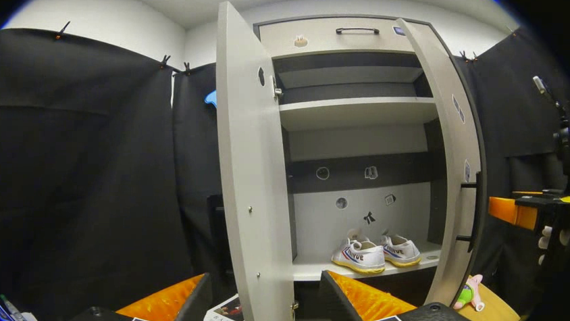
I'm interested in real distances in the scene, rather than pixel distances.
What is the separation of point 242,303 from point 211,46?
1881mm

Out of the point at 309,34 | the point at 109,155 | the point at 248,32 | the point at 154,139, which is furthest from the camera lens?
the point at 154,139

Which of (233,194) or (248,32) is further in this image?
(248,32)

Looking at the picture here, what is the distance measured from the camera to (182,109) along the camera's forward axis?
1.050 meters

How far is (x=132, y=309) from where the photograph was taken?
6.1 centimetres

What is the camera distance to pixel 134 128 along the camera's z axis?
772 millimetres

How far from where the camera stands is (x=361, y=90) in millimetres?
688

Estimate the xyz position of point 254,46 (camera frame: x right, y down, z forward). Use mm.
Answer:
(-50, -235, 340)

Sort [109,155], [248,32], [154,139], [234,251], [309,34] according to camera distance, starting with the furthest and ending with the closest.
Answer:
[154,139] > [109,155] > [309,34] > [248,32] > [234,251]

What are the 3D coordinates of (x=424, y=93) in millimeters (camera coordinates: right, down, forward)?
(459, -263, 575)

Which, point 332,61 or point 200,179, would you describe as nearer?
point 332,61

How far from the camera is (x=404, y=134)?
0.669 metres

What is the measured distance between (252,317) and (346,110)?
0.502 m

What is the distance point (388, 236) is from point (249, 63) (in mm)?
544

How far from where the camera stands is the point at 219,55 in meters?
0.219

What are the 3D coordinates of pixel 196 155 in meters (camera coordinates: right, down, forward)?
(-0.447, -0.039, 1.036)

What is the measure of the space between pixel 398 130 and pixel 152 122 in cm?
103.7

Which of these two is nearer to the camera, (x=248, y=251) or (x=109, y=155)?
(x=248, y=251)

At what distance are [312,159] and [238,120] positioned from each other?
0.505 meters

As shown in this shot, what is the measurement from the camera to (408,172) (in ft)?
2.163

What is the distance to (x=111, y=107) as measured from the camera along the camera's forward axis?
0.660m

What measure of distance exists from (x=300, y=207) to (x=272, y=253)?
1.387 ft

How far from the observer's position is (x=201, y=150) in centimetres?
103.8
